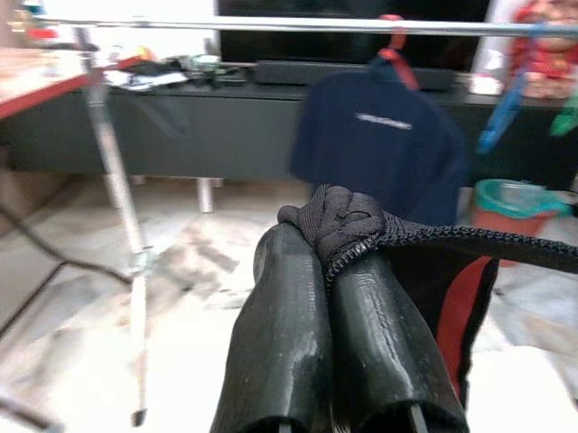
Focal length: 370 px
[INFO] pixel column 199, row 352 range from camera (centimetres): 99
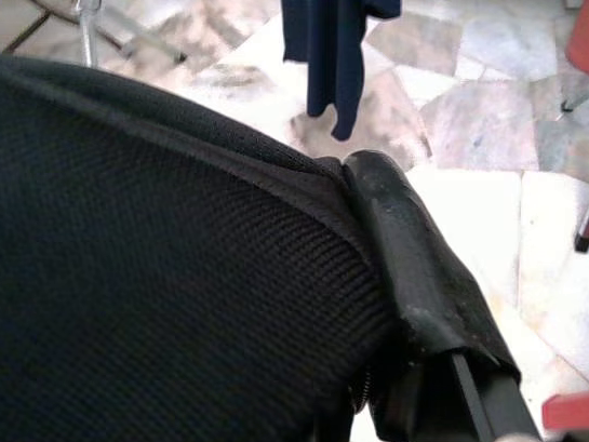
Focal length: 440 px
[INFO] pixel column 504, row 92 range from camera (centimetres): 108
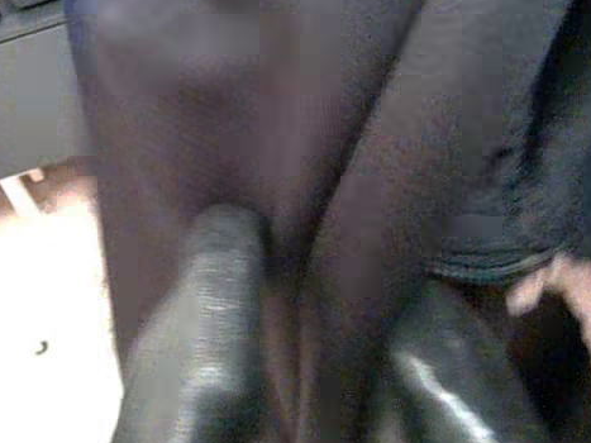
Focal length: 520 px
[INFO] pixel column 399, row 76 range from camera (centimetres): 7
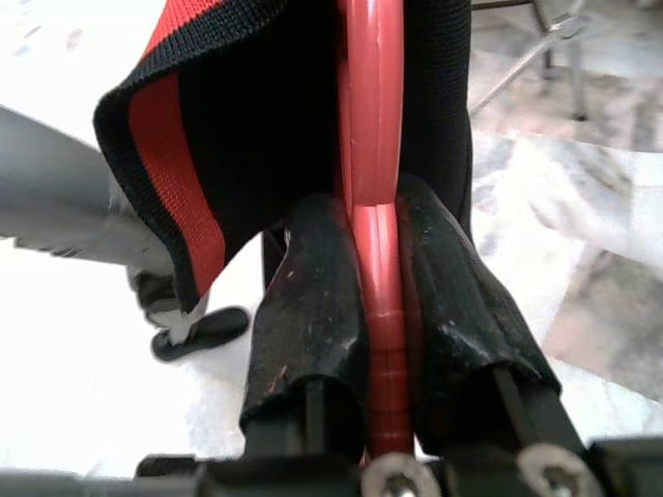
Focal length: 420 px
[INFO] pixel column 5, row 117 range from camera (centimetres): 24
